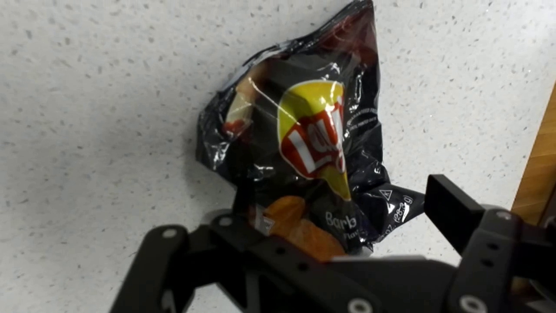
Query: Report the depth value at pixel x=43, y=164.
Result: 17.9 cm
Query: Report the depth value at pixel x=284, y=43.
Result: 15.7 cm
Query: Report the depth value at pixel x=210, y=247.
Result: 11.2 cm
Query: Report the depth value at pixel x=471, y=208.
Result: 12.5 cm
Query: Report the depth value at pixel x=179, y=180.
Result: 20.3 cm
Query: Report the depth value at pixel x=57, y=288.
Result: 21.7 cm
